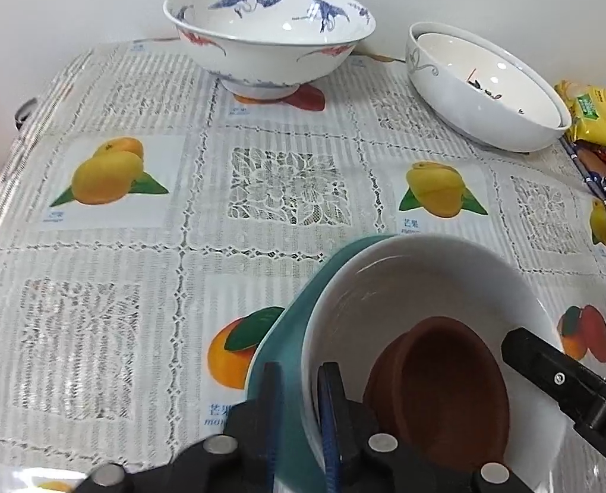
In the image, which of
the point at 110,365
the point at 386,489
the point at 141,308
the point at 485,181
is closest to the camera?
the point at 386,489

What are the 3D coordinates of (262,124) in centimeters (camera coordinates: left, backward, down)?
(3.2, -28.2, -9.8)

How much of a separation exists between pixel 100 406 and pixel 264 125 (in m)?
0.230

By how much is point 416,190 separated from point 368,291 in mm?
152

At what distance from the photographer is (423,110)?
34.6 cm

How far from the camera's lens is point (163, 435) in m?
0.151

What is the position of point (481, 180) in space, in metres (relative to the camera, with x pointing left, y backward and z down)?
(-0.154, -0.287, -0.060)

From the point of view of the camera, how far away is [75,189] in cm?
21.9

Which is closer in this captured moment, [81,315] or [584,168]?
[81,315]

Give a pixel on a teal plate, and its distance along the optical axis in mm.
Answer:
(283,344), 149 mm

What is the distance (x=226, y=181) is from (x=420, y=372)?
0.177m

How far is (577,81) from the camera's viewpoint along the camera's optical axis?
408 mm

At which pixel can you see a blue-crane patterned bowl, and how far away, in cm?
(268, 28), 33.2 cm

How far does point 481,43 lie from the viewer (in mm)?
366

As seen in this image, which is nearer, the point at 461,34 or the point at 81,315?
the point at 81,315

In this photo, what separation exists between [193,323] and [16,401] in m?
0.115

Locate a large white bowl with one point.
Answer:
(488, 88)

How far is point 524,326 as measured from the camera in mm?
143

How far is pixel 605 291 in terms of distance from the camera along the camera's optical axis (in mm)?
259

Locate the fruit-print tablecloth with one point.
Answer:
[126, 236]

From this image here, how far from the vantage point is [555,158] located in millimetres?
362

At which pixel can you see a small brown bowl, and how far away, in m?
[441,385], 0.125 m
